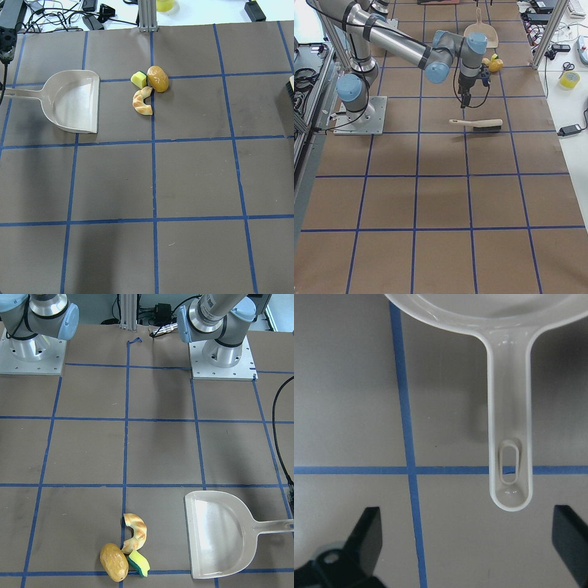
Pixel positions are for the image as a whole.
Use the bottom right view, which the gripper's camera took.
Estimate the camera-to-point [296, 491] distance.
14 inches
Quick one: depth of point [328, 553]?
4 inches
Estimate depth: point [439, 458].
12 inches
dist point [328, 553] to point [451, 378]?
9 inches
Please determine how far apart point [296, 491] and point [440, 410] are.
8 inches
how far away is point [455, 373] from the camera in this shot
11 inches
